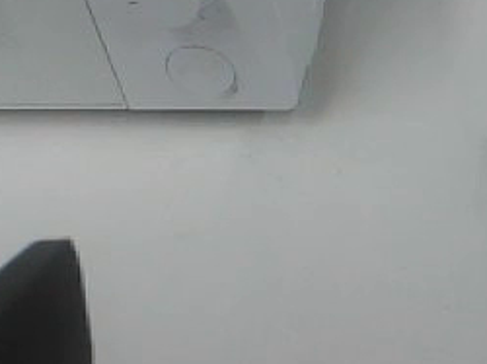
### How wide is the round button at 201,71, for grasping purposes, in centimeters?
3.4 cm or so.

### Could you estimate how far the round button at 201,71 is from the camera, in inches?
Its depth is about 19.2 in.

